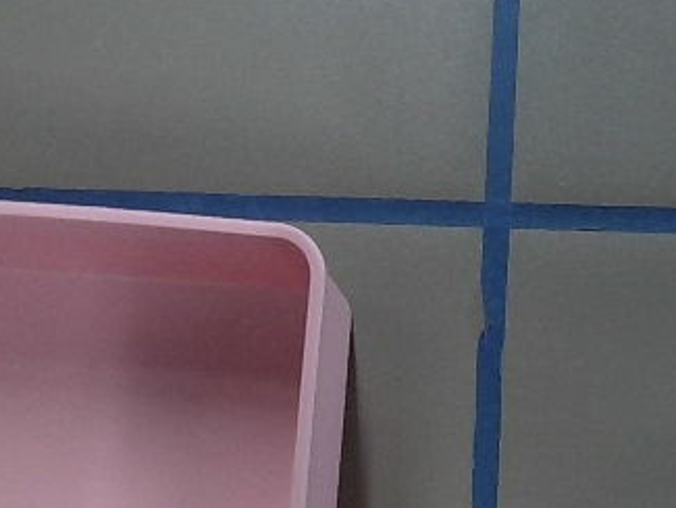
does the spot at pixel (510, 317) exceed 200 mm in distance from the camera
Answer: yes
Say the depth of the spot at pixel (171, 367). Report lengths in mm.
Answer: approx. 383 mm
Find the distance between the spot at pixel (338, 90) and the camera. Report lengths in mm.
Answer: approx. 387 mm
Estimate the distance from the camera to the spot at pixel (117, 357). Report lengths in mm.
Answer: approx. 387 mm
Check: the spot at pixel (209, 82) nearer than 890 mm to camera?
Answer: yes
